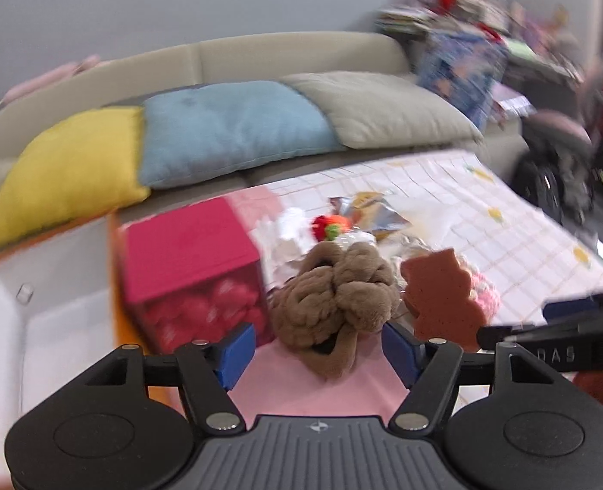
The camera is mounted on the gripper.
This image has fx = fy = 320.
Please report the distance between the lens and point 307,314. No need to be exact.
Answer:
about 28 cm
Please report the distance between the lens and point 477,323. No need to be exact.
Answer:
about 28 cm
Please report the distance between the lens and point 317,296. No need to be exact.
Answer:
about 29 cm
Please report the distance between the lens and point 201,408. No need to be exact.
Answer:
about 6 cm
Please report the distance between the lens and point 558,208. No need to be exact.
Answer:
about 85 cm
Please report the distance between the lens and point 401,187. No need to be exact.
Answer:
about 57 cm
